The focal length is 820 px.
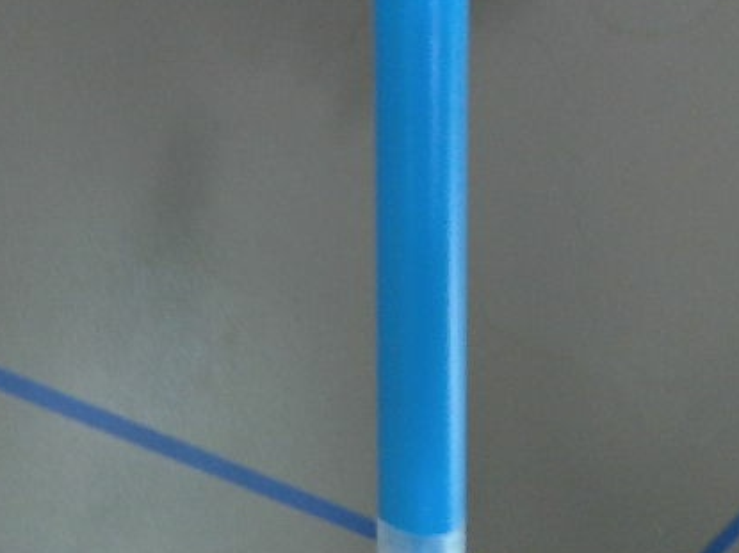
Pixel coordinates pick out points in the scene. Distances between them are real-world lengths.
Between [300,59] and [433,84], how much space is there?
0.575 ft

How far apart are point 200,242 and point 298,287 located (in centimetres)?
4.2

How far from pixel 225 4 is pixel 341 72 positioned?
46 mm

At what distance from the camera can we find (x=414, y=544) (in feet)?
0.448

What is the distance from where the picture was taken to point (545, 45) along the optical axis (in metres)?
0.290

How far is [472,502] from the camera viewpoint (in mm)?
377

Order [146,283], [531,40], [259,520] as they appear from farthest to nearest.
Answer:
[259,520] → [146,283] → [531,40]

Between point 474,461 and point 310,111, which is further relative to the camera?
point 474,461

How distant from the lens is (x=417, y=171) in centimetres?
12.2

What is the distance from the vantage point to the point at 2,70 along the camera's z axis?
277 mm

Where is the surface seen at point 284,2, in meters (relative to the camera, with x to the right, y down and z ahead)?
(-0.029, -0.094, 0.276)

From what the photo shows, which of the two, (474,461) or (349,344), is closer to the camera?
(349,344)

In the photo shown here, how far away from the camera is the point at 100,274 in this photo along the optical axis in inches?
12.37

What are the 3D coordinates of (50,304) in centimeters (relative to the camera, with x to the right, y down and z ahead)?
(-12.4, 1.1, 31.8)

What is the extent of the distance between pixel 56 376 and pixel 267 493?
0.105 metres

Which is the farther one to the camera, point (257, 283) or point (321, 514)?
point (321, 514)

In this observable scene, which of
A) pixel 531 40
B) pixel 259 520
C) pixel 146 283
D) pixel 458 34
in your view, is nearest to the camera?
pixel 458 34

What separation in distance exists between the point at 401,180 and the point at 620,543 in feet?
1.077

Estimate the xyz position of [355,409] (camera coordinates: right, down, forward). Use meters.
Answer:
(-0.006, 0.056, 0.352)

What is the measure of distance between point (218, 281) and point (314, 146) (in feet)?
0.218

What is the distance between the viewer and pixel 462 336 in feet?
0.434

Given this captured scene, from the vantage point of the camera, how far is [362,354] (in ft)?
1.115

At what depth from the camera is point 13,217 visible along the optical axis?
30.1 cm
